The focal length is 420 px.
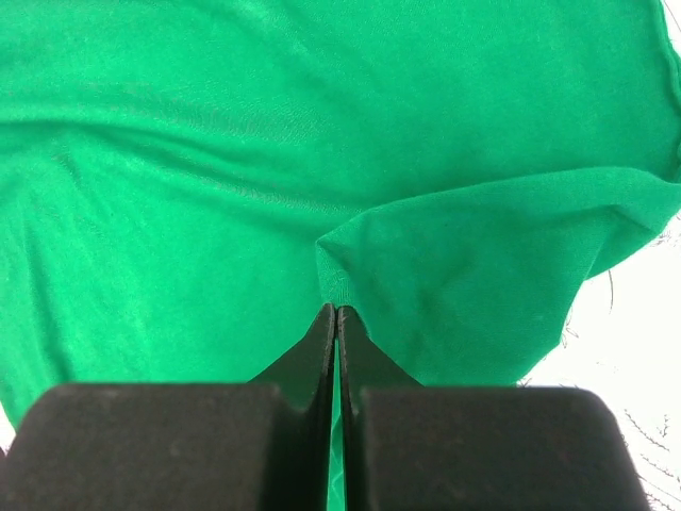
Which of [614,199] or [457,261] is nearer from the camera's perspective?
[614,199]

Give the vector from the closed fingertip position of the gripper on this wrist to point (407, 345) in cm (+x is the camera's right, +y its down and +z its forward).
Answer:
(3.5, 2.4, 6.3)

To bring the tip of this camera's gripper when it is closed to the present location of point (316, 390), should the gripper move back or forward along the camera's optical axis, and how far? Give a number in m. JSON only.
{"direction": "back", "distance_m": 0.073}

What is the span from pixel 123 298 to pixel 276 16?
18.3 centimetres

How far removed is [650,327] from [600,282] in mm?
28

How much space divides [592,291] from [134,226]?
0.24 m

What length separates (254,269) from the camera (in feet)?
0.75

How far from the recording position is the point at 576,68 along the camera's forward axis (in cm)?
17.3

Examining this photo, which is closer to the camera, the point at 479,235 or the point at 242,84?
the point at 479,235

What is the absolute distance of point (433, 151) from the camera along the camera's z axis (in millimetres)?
192

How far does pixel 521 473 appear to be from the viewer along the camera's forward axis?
3.0 centimetres

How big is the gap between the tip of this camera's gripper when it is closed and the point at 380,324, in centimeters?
6.8

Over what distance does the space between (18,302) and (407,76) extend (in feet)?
0.95

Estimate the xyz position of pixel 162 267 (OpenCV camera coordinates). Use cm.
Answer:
(-10.5, 0.4, 24.5)

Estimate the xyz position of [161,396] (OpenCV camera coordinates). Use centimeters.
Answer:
(-1.5, 1.1, 3.4)

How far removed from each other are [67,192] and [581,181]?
280 millimetres

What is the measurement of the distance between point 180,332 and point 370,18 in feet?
0.65

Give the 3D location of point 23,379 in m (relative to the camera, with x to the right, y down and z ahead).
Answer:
(-0.224, 0.084, 0.292)

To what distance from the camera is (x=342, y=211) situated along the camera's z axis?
20.7 cm

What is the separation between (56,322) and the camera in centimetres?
27.3

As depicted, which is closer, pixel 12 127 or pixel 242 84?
pixel 242 84

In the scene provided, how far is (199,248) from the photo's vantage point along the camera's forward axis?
0.24m

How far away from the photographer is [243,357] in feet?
0.78

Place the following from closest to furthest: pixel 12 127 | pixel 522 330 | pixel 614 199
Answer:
pixel 614 199, pixel 522 330, pixel 12 127

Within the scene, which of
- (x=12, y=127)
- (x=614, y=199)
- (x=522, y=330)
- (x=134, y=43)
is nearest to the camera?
(x=614, y=199)

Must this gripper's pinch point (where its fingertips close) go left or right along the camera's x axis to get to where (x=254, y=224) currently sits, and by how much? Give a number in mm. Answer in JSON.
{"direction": "left", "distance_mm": 44}

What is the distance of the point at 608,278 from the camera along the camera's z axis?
18.3 cm
